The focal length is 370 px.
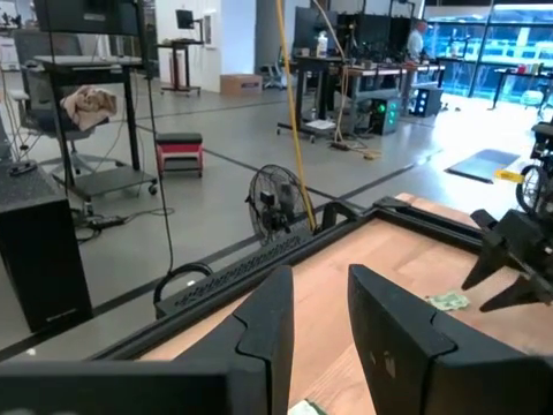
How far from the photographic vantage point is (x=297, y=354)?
439 mm

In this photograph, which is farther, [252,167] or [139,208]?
[252,167]

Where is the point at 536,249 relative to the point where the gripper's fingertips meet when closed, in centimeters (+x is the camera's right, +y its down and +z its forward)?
(29.1, 2.9, 31.6)

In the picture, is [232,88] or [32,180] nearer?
[32,180]

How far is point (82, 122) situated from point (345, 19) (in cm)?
337.8

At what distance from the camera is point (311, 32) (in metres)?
4.32

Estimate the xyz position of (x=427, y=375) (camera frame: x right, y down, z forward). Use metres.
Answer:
(0.024, 0.027, 0.059)

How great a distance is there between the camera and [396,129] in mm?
5135

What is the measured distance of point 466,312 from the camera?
518 mm

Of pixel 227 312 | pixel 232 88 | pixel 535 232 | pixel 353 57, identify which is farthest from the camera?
pixel 232 88

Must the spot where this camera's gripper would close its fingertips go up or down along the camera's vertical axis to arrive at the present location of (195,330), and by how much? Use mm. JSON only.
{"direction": "down", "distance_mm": 135}

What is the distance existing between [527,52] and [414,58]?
1.36 meters

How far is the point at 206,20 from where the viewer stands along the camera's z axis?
19.145 feet

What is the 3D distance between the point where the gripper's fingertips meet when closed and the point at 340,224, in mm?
614

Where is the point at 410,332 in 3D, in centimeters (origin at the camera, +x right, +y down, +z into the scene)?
(2.4, 2.2, 6.5)

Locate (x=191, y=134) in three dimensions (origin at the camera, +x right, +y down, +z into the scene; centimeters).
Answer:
(-73.3, -63.5, 326.3)

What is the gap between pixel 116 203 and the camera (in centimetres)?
276.7

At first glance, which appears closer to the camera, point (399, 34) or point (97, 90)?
point (97, 90)

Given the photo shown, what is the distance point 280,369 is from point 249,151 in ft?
13.11

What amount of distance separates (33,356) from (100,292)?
1.370 feet

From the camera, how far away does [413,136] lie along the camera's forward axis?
486.7 cm

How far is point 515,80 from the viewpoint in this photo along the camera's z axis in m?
4.82

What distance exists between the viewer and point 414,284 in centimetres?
57.6

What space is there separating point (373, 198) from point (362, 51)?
256.6cm

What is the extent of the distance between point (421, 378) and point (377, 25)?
5308mm

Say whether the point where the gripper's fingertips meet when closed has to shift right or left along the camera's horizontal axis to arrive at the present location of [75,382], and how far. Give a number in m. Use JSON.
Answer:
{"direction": "left", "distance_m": 0.031}

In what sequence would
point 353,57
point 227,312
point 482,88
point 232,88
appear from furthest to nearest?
point 232,88 > point 482,88 > point 353,57 > point 227,312
